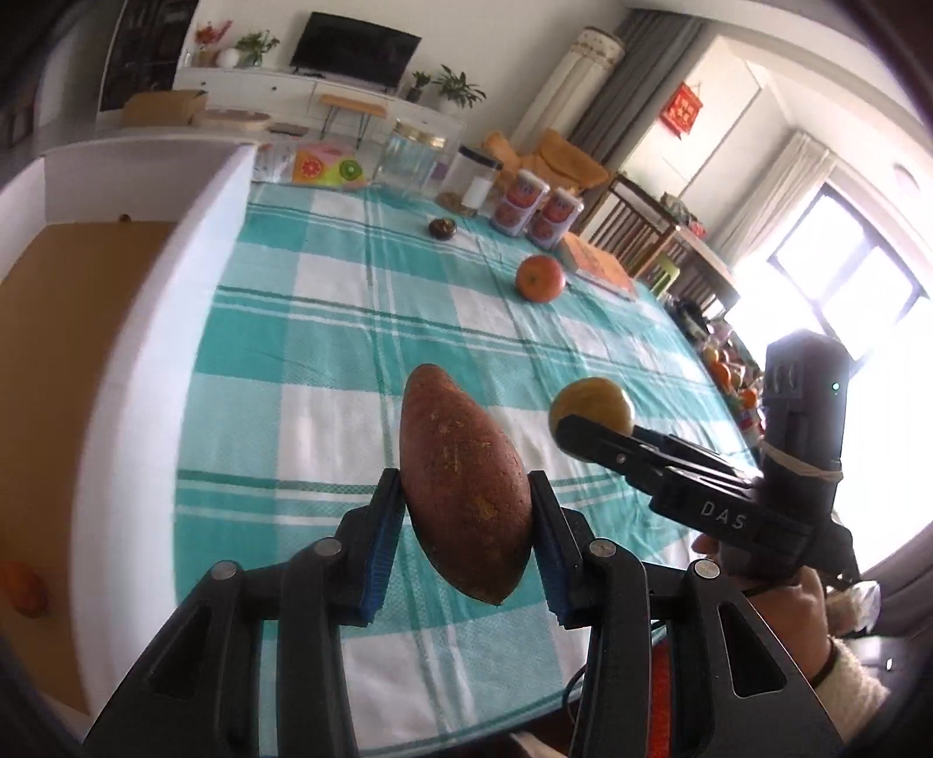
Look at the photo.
Q: How wide should I open the fingers to get around the brown sweet potato at pixel (465, 483)?
A: 0.036 meters
Q: closest to cam between the round yellow fruit at pixel (594, 398) and the brown sweet potato at pixel (465, 483)?
A: The brown sweet potato
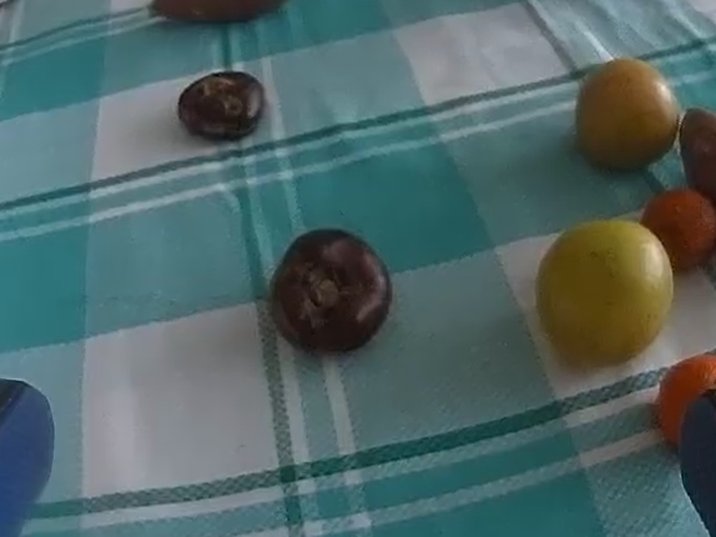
Q: How wide should I open the fingers to get around the dark chestnut at pixel (332, 287)?
A: 0.045 meters
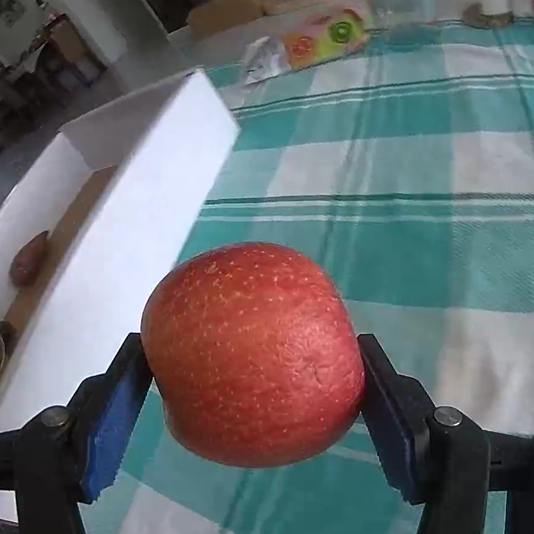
Q: How wide should I open the fingers to get around the apple at pixel (248, 334)?
A: 0.051 meters
